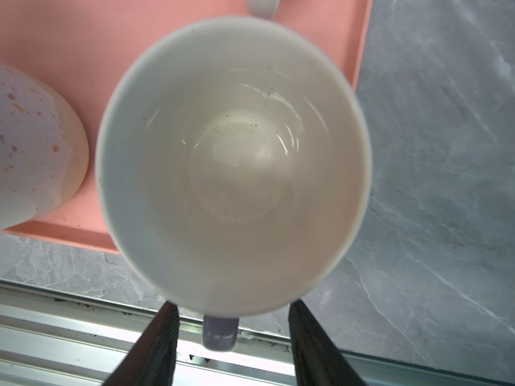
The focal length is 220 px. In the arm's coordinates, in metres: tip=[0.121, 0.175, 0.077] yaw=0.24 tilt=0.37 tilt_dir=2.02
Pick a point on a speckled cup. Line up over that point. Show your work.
Speckled cup: at (3, 140)
Spot straight below the gripper: (235, 310)
Offset right in the picture ≈ -0.096 m
Offset up in the picture ≈ 0.070 m
Picture right, in the arm's axes = (cos(yaw), sin(yaw)) = (cos(0.24), sin(0.24)) = (0.971, 0.238)
Picture up, in the arm's axes = (-sin(yaw), cos(yaw)) = (-0.238, 0.971)
Move = offset right * picture right + offset up * picture up = -0.096 * (0.971, 0.238) + 0.070 * (-0.238, 0.971) = (-0.110, 0.045) m
New position = tip + move = (0.121, 0.175) + (-0.110, 0.045) = (0.011, 0.220) m
Distance to move = sqrt((-0.110)^2 + 0.045^2) = 0.119 m
Lined up before moving (within 0.02 m)? 0.119 >= 0.02, so no
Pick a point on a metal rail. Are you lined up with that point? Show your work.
Metal rail: at (36, 317)
Spot straight below the gripper: (235, 310)
Offset right in the picture ≈ -0.170 m
Offset up in the picture ≈ -0.058 m
Picture right, in the arm's axes = (cos(yaw), sin(yaw)) = (cos(0.24), sin(0.24)) = (0.971, 0.238)
Picture up, in the arm's axes = (-sin(yaw), cos(yaw)) = (-0.238, 0.971)
Move = offset right * picture right + offset up * picture up = -0.170 * (0.971, 0.238) + (-0.058) * (-0.238, 0.971) = (-0.151, -0.097) m
New position = tip + move = (0.121, 0.175) + (-0.151, -0.097) = (-0.030, 0.078) m
Distance to move = sqrt((-0.151)^2 + (-0.097)^2) = 0.179 m
Lined up (within 0.02 m)? 0.179 >= 0.02, so no
